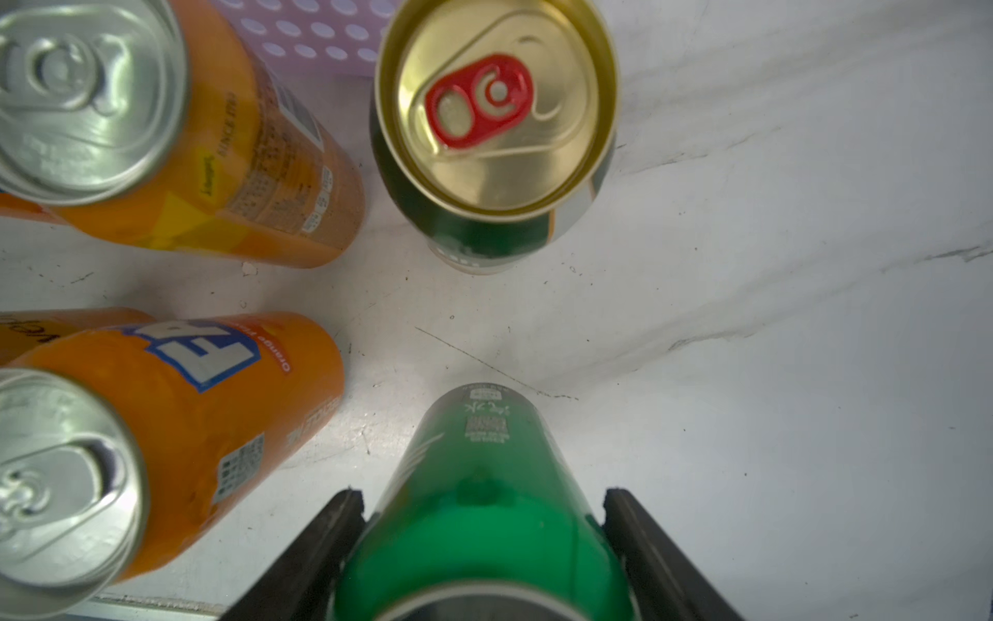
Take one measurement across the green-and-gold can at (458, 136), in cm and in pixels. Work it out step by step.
Real size: about 5.7 cm
Opposite edges: (372, 136), (614, 136)
Size in the image = 614 - 372 = 242 px
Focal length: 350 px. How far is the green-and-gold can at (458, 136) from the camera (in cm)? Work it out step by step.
Distance from the camera = focal length * real size / size in the image = 350 * 5.7 / 242 = 8.2 cm
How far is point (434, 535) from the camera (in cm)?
6.2
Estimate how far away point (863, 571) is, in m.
0.209
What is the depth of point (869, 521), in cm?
20.8
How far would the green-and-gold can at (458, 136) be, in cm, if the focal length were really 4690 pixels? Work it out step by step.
Distance from the camera = focal length * real size / size in the image = 4690 * 5.7 / 242 = 110.5 cm
